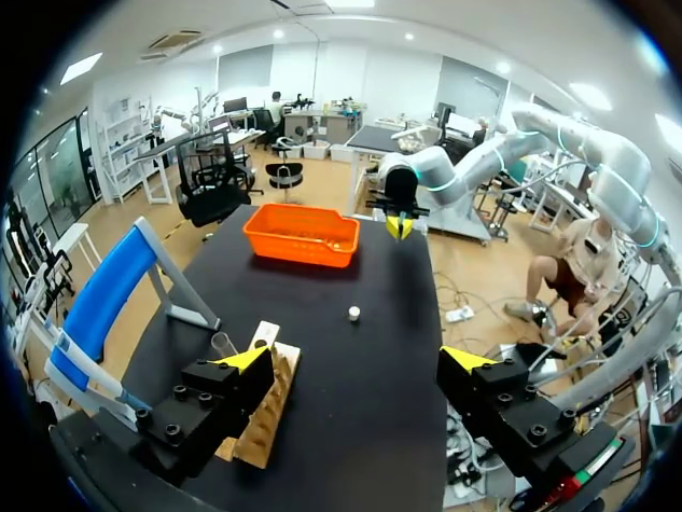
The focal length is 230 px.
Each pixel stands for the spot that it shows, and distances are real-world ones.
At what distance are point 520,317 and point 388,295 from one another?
164.2 centimetres

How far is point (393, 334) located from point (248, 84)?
19.656 ft

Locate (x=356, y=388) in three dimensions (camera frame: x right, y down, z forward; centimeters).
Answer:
(2.5, 23.9, 36.3)

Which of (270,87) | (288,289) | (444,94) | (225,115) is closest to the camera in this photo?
(288,289)

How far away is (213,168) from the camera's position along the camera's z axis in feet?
4.892

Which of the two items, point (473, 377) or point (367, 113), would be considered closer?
point (473, 377)

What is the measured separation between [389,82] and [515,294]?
14.622ft

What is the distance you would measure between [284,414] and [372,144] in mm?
1829

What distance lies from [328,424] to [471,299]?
1610 mm

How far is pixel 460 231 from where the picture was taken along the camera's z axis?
6.787ft

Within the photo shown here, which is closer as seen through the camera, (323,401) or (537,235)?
(323,401)

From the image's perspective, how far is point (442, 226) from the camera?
81.98 inches

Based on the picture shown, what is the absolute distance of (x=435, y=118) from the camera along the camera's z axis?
3.936m

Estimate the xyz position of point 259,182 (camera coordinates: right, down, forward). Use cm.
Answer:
(-107.1, -95.9, 274.9)

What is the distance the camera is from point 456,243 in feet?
6.794

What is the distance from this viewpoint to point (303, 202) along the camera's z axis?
7.882 ft

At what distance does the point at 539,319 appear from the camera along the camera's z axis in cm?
133.0

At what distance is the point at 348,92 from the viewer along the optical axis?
3888mm

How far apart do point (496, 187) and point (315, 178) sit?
3.401m

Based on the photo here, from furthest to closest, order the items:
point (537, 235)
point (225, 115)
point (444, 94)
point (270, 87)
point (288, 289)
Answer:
point (270, 87) → point (444, 94) → point (537, 235) → point (225, 115) → point (288, 289)

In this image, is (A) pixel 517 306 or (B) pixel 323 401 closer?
(B) pixel 323 401

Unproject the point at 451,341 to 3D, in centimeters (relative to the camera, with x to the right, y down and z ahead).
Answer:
(70.5, 54.0, 126.7)

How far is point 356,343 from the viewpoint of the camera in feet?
1.431
